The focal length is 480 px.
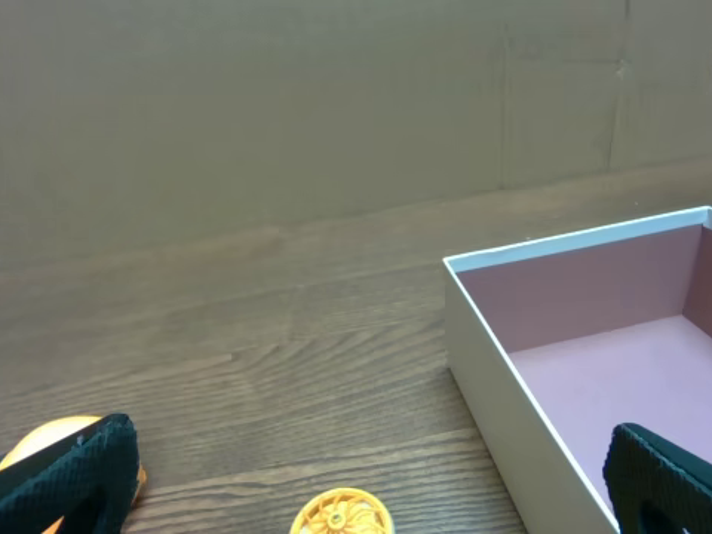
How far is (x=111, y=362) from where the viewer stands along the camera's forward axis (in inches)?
16.43

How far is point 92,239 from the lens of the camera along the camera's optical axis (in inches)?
23.86

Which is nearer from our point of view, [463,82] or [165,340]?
[165,340]

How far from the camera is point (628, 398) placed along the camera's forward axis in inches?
11.72

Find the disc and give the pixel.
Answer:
(341,515)

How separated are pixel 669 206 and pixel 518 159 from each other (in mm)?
179

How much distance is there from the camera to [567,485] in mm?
179

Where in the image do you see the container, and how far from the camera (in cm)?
(638,383), 30.7 cm

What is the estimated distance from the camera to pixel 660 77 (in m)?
0.563

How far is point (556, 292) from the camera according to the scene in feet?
1.074

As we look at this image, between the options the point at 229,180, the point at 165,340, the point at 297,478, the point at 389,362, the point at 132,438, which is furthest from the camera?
the point at 229,180

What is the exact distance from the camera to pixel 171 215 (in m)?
0.599

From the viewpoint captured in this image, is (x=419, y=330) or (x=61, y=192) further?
(x=61, y=192)

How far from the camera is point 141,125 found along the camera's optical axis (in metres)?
0.543

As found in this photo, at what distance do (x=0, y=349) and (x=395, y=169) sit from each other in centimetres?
44.9

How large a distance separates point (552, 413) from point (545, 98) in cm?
41.0

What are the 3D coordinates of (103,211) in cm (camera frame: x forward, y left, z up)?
(58.9, 30.3, 6.7)

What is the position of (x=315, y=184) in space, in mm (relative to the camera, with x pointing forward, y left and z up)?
(594, 49, 101)

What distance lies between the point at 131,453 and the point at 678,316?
39.0 centimetres
